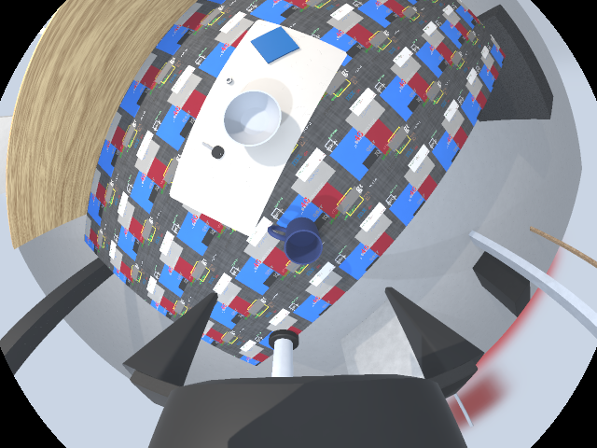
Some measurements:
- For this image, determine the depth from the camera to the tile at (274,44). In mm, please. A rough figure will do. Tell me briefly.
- 295 millimeters or so.
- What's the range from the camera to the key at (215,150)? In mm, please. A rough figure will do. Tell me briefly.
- Estimated at 366 millimeters.
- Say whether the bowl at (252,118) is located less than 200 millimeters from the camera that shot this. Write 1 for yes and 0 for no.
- 0
